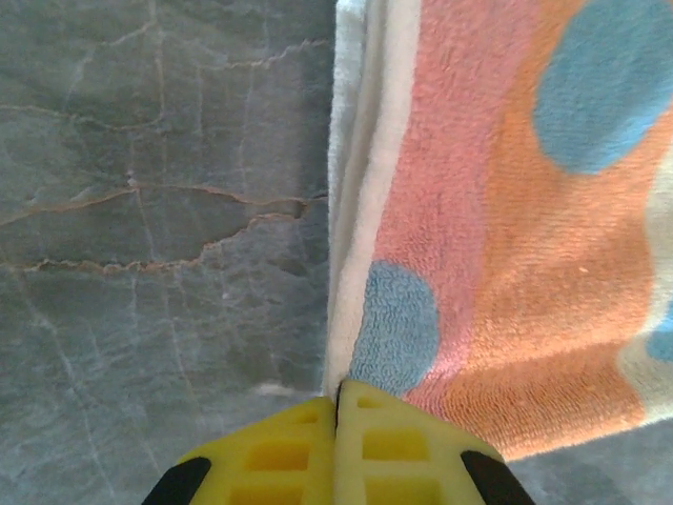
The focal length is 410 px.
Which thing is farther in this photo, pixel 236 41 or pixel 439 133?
pixel 439 133

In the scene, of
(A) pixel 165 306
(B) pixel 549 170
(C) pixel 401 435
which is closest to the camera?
(C) pixel 401 435

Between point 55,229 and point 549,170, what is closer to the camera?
point 55,229

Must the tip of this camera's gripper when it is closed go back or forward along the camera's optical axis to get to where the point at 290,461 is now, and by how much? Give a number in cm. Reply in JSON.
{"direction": "back", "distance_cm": 2.1}

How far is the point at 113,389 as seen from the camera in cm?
9.2

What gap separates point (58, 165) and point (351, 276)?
6.8cm

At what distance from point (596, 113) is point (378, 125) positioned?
2.74 inches

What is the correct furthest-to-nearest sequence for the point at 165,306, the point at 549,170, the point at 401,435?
the point at 549,170
the point at 165,306
the point at 401,435

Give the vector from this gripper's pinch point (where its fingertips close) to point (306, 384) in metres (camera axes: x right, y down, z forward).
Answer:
(-0.008, 0.000, 0.016)

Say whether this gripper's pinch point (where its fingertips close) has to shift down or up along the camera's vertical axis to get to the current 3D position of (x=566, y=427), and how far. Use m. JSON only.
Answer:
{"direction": "down", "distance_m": 0.020}

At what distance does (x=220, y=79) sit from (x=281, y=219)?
33mm

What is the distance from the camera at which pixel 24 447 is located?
0.088 m

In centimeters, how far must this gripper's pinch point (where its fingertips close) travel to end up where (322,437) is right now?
2.3

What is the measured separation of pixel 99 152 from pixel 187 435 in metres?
0.068

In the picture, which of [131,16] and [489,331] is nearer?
[131,16]

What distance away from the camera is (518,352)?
0.412 feet

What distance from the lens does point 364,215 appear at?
0.104 meters

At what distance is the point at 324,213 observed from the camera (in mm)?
101

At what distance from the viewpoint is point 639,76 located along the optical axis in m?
0.121

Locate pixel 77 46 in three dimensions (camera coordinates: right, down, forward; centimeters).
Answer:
(-4.7, -3.8, 7.5)

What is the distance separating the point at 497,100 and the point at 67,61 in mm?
100

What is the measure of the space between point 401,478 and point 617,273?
11.1 cm

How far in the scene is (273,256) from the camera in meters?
0.099

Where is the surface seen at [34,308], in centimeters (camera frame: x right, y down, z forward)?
(-6.0, 1.1, 8.3)

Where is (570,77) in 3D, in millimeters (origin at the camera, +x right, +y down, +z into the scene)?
(67, -50, 115)

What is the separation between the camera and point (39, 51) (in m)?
0.074

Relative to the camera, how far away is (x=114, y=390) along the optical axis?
0.092m
